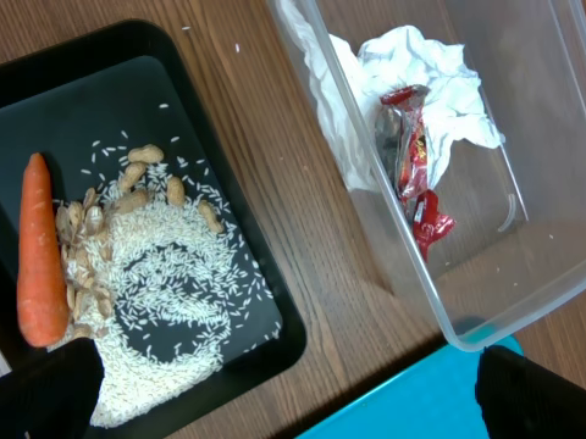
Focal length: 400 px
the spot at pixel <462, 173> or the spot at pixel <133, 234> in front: spot at pixel <133, 234>
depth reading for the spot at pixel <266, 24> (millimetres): 321
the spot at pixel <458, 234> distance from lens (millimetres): 376
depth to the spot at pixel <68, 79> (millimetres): 286
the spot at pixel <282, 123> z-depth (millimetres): 328
